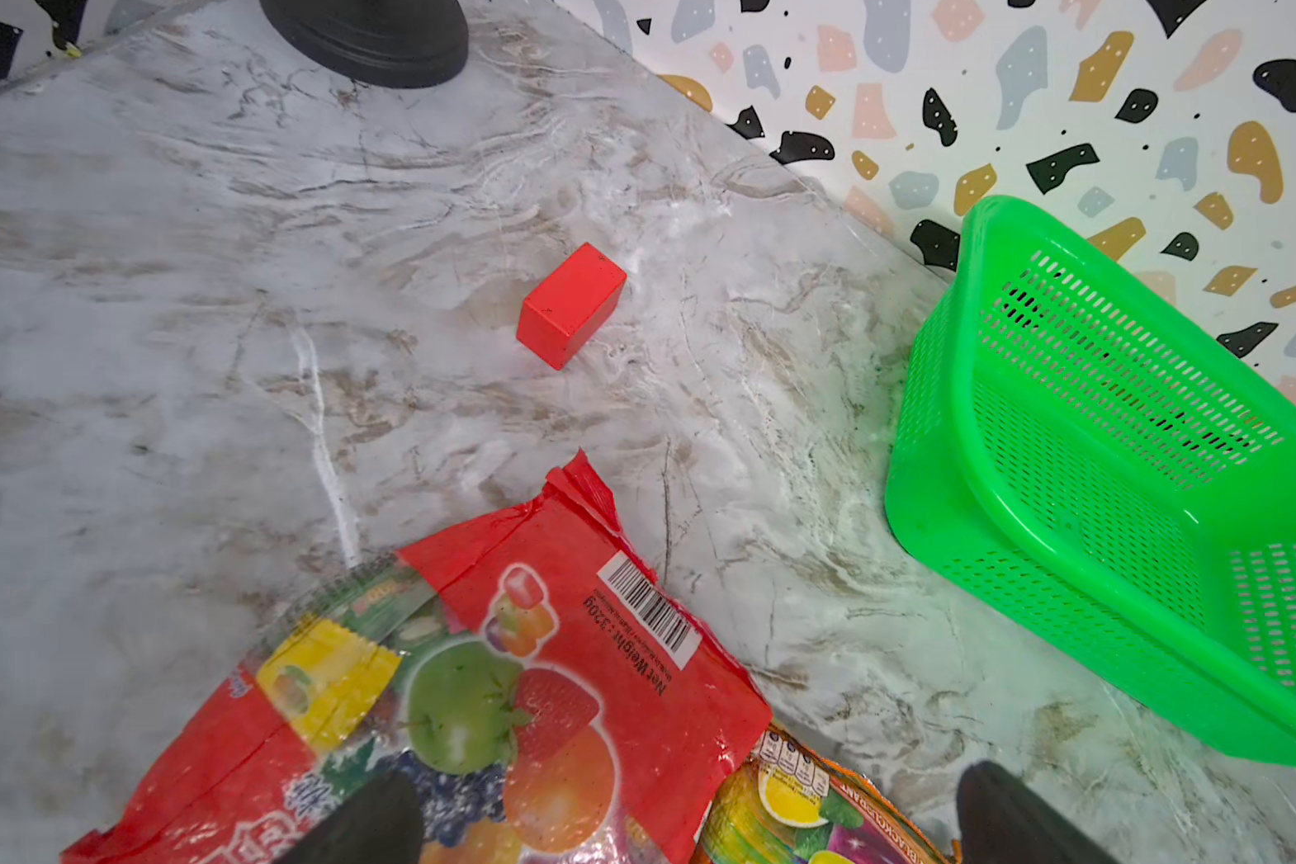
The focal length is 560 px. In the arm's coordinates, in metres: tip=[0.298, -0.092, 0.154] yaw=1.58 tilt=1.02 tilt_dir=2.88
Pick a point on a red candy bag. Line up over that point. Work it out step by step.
Red candy bag: at (501, 663)
Where the gripper would land: (563, 796)
Error right in the picture ≈ -0.025 m
Error up in the picture ≈ 0.034 m
Picture right, in the arm's axes = (cos(yaw), sin(yaw)) = (cos(1.58), sin(1.58)) = (-0.009, 1.000)
Picture up, in the arm's axes = (-sin(yaw), cos(yaw)) = (-1.000, -0.009)
Move = error right × picture right + error up × picture up = -0.025 × (-0.009, 1.000) + 0.034 × (-1.000, -0.009) = (-0.034, -0.025) m
Target = tip + move = (0.298, -0.092) + (-0.034, -0.025) = (0.264, -0.117) m
Distance to move = √((-0.034)² + (-0.025)²) = 0.042 m
Lined up before the move (within 0.02 m)? 0.042 ≥ 0.02, so no
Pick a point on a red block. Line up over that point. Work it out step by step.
Red block: at (573, 303)
Where the gripper would land: (563, 796)
Error right in the picture ≈ -0.013 m
Error up in the picture ≈ 0.202 m
Picture right, in the arm's axes = (cos(yaw), sin(yaw)) = (cos(1.58), sin(1.58)) = (-0.009, 1.000)
Picture up, in the arm's axes = (-sin(yaw), cos(yaw)) = (-1.000, -0.009)
Move = error right × picture right + error up × picture up = -0.013 × (-0.009, 1.000) + 0.202 × (-1.000, -0.009) = (-0.202, -0.015) m
Target = tip + move = (0.298, -0.092) + (-0.202, -0.015) = (0.096, -0.107) m
Distance to move = √((-0.202)² + (-0.015)²) = 0.203 m
Lined up before the move (within 0.02 m)? 0.203 ≥ 0.02, so no
